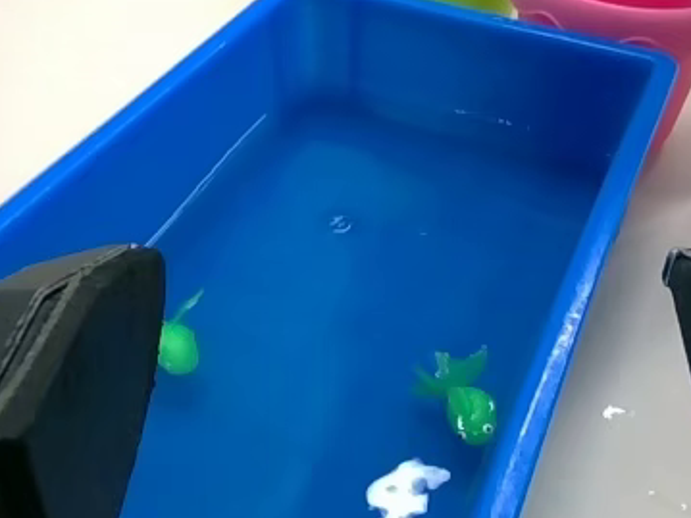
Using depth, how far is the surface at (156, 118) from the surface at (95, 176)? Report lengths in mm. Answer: 40 mm
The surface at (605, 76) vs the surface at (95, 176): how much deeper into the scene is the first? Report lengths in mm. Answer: 52 mm
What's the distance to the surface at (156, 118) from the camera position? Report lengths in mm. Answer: 312 mm
